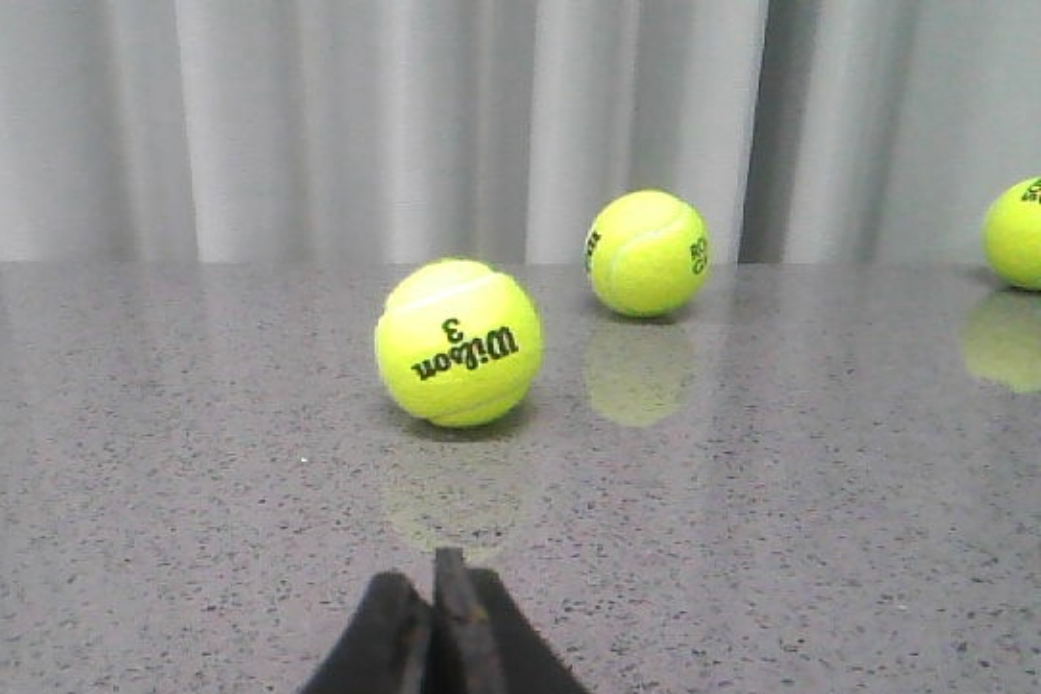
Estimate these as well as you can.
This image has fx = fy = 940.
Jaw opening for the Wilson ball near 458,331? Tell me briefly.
From the image, the width of the Wilson ball near 458,331 is estimated at 66 mm.

